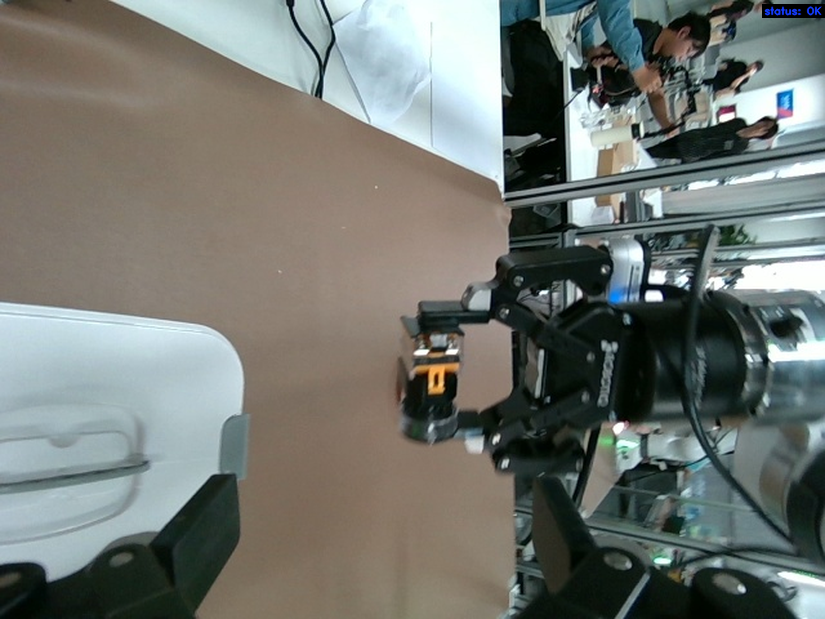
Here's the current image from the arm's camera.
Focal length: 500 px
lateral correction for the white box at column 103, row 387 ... left
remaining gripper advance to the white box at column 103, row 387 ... 23 cm
